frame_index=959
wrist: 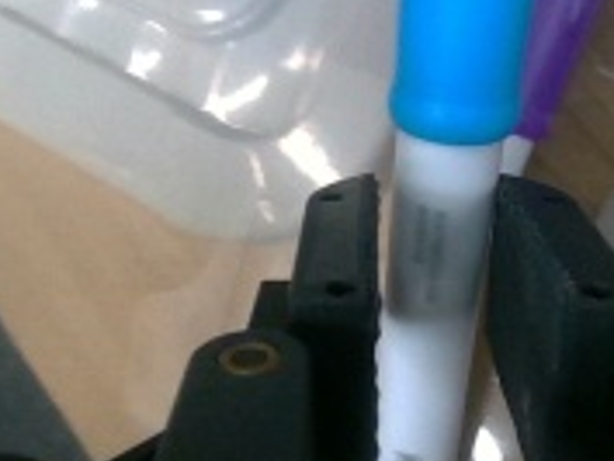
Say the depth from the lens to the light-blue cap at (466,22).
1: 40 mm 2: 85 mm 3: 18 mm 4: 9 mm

2

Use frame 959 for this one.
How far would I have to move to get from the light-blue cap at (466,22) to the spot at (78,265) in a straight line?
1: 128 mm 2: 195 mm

1

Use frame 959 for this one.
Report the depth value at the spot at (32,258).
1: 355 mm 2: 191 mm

2

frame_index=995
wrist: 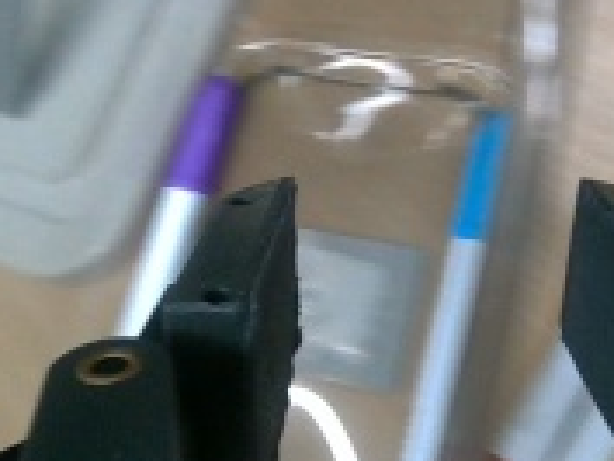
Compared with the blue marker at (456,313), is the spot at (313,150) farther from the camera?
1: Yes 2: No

1

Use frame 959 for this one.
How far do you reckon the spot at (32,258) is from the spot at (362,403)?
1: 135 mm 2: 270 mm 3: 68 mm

1

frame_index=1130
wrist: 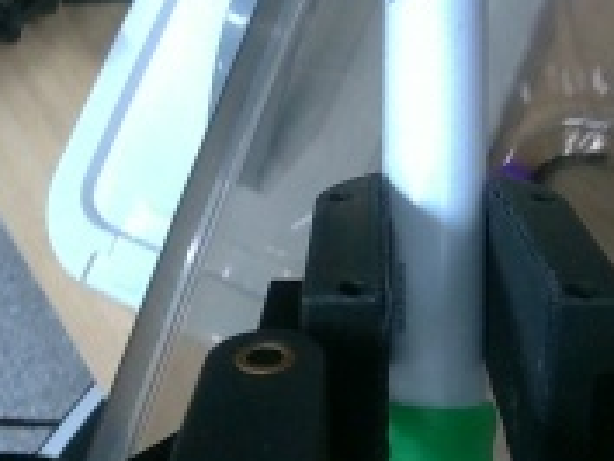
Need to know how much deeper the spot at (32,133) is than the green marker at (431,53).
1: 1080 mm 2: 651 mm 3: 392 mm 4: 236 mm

4

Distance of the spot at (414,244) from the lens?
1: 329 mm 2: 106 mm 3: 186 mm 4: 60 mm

2

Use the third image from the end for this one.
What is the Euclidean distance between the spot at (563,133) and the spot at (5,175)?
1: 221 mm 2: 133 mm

2

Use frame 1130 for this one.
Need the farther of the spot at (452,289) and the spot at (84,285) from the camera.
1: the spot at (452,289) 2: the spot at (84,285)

2

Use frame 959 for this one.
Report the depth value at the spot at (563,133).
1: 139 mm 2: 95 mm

1

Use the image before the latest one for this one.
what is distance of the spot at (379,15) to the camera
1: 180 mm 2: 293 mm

2

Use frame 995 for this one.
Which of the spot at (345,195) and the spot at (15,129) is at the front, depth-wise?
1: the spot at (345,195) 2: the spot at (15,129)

1

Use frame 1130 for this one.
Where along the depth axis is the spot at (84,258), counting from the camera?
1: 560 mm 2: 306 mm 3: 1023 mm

2

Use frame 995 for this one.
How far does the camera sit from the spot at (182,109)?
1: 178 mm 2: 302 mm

2

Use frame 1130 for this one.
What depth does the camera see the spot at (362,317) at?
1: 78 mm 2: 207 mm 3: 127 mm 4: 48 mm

1

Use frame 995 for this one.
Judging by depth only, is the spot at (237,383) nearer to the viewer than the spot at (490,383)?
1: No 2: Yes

2

